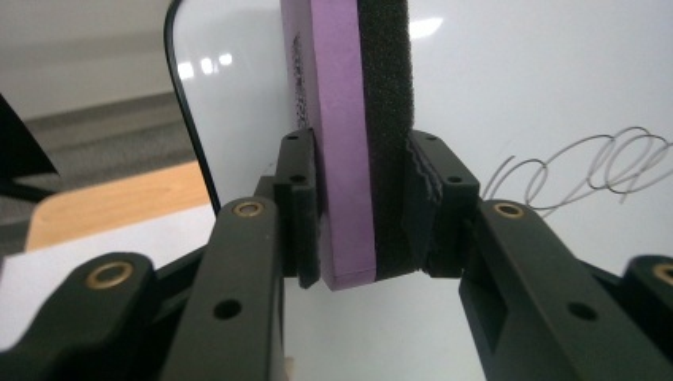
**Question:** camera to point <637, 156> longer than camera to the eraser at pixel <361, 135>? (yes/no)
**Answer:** yes

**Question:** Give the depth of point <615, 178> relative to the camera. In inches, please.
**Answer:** About 9.0 in from the camera.

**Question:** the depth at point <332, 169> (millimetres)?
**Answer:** It's 104 mm away.

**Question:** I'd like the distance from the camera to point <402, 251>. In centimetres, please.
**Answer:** The camera is 11.5 cm from point <402, 251>.

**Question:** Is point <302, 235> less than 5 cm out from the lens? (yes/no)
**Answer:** no

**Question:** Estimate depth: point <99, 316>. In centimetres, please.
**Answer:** 5.1 cm, roughly.

